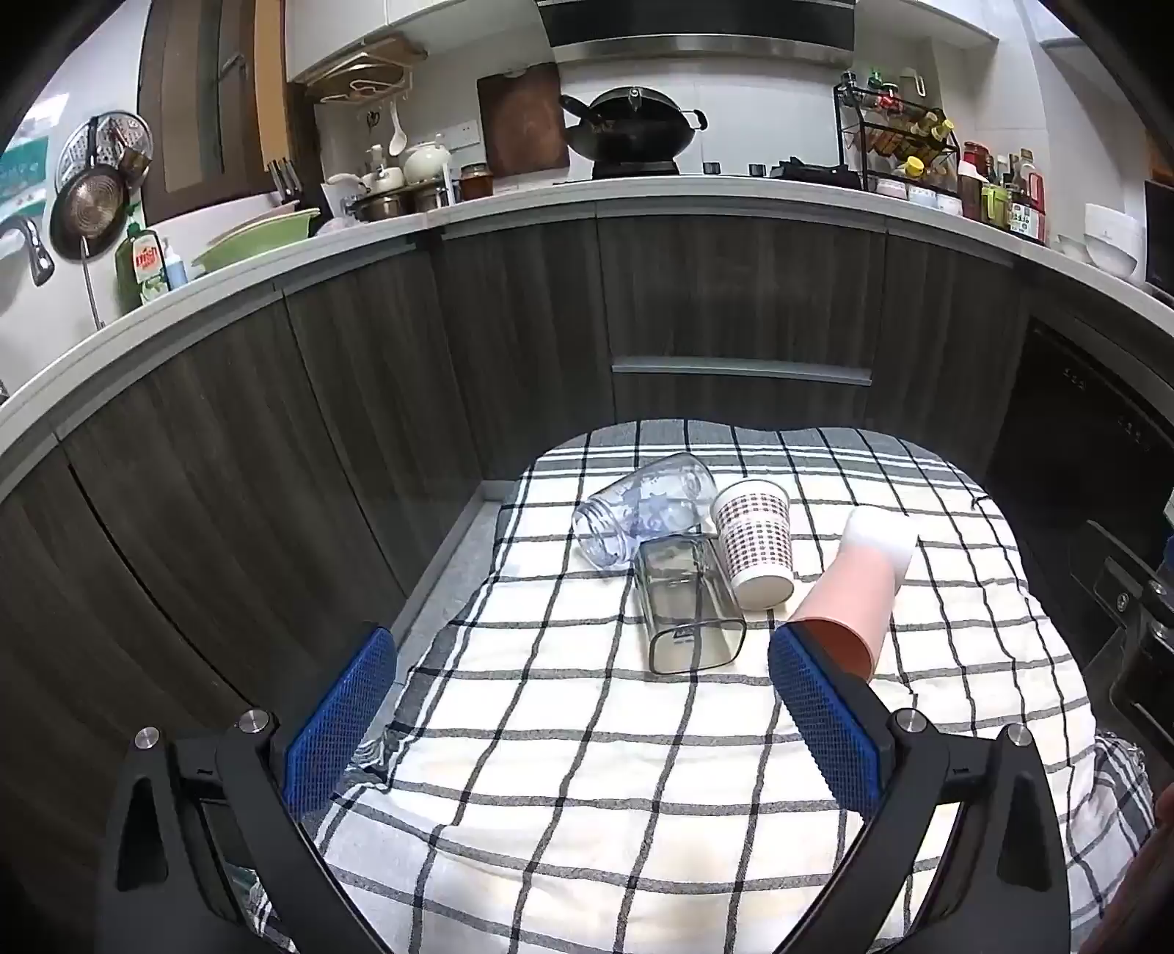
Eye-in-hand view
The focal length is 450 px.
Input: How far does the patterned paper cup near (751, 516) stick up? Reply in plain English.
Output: In this pose, the height of the patterned paper cup near (751, 516) is 0.064 m.
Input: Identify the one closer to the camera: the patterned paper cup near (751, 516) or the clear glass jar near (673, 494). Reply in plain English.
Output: Of the two, the patterned paper cup near (751, 516) and the clear glass jar near (673, 494), the one nearest the camera is the patterned paper cup.
